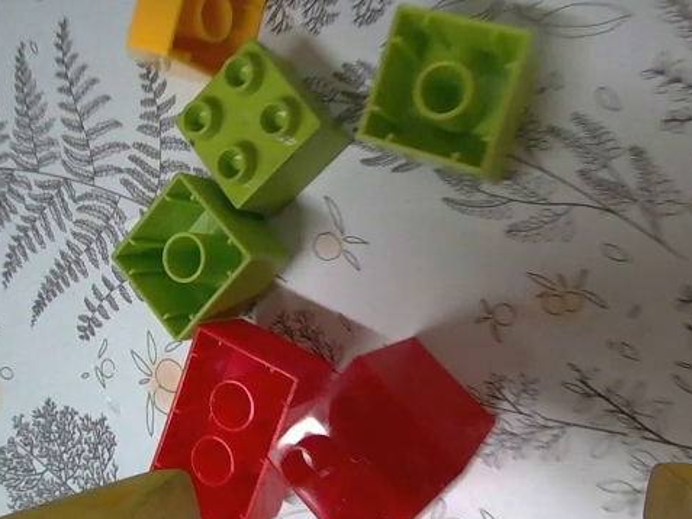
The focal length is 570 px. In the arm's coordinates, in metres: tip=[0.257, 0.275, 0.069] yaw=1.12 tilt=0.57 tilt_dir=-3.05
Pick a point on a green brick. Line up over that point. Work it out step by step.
Green brick: pixel (257, 126)
Spot straight below the gripper: (448, 465)
Offset right in the picture ≈ -0.050 m
Offset up in the picture ≈ 0.076 m
Picture right, in the arm's axes = (cos(yaw), sin(yaw)) = (cos(1.12), sin(1.12)) = (0.436, 0.900)
Picture up, in the arm's axes = (-sin(yaw), cos(yaw)) = (-0.900, 0.436)
Move = offset right * picture right + offset up * picture up = -0.050 * (0.436, 0.900) + 0.076 * (-0.900, 0.436) = (-0.090, -0.012) m
New position = tip + move = (0.257, 0.275) + (-0.090, -0.012) = (0.167, 0.263) m
Length of the move = sqrt((-0.090)^2 + (-0.012)^2) = 0.091 m
Lined up to begin with (within 0.02 m)? 0.091 >= 0.02, so no
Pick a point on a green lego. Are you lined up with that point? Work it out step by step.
Green lego: pixel (196, 257)
Spot straight below the gripper: (448, 465)
Offset right in the picture ≈ -0.074 m
Offset up in the picture ≈ 0.044 m
Picture right, in the arm's axes = (cos(yaw), sin(yaw)) = (cos(1.12), sin(1.12)) = (0.436, 0.900)
Picture up, in the arm's axes = (-sin(yaw), cos(yaw)) = (-0.900, 0.436)
Move = offset right * picture right + offset up * picture up = -0.074 * (0.436, 0.900) + 0.044 * (-0.900, 0.436) = (-0.072, -0.047) m
New position = tip + move = (0.257, 0.275) + (-0.072, -0.047) = (0.185, 0.228) m
Length of the move = sqrt((-0.072)^2 + (-0.047)^2) = 0.086 m
Lined up (within 0.02 m)? 0.086 >= 0.02, so no
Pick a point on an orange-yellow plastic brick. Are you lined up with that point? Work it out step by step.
Orange-yellow plastic brick: pixel (199, 9)
Spot straight below the gripper: (448, 465)
Offset right in the picture ≈ -0.065 m
Offset up in the picture ≈ 0.106 m
Picture right, in the arm's axes = (cos(yaw), sin(yaw)) = (cos(1.12), sin(1.12)) = (0.436, 0.900)
Picture up, in the arm's axes = (-sin(yaw), cos(yaw)) = (-0.900, 0.436)
Move = offset right * picture right + offset up * picture up = -0.065 * (0.436, 0.900) + 0.106 * (-0.900, 0.436) = (-0.124, -0.012) m
New position = tip + move = (0.257, 0.275) + (-0.124, -0.012) = (0.133, 0.263) m
Length of the move = sqrt((-0.124)^2 + (-0.012)^2) = 0.125 m
Lined up (within 0.02 m)? 0.125 >= 0.02, so no
